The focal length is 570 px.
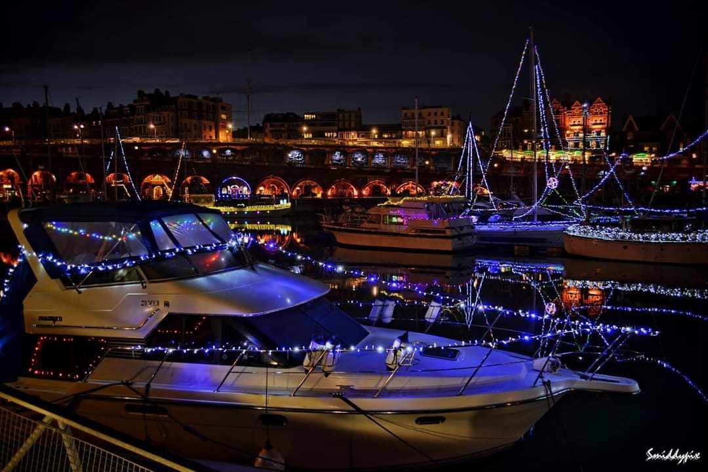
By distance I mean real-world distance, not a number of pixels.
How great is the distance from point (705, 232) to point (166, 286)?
82.7 feet

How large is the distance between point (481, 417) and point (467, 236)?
84.2 feet

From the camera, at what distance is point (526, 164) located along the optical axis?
7944 cm

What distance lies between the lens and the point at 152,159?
233 ft

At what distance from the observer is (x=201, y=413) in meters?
7.62

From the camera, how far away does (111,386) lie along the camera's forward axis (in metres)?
7.89

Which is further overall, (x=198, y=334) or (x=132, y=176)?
(x=132, y=176)

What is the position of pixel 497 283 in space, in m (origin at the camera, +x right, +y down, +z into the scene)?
(5.78, 1.90, 22.86)

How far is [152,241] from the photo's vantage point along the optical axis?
9109 mm

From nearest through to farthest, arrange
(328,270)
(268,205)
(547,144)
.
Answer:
(328,270)
(547,144)
(268,205)

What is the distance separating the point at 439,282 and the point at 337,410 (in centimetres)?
1657

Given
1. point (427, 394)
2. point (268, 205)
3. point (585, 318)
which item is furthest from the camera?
point (268, 205)

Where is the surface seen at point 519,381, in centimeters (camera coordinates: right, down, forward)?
(229, 202, 788)

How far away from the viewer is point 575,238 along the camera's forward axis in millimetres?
28672

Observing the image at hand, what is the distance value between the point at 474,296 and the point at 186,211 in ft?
41.9

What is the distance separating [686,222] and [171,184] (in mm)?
61925

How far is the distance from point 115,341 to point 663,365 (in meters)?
10.9

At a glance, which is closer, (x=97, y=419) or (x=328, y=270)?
(x=97, y=419)

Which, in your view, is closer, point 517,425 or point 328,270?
point 517,425

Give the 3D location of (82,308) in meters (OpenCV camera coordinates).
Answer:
(-4.07, 1.09, 8.55)

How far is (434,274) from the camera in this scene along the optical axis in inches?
1016

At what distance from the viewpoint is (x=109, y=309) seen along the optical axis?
850 centimetres

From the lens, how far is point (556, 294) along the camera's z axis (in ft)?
65.9
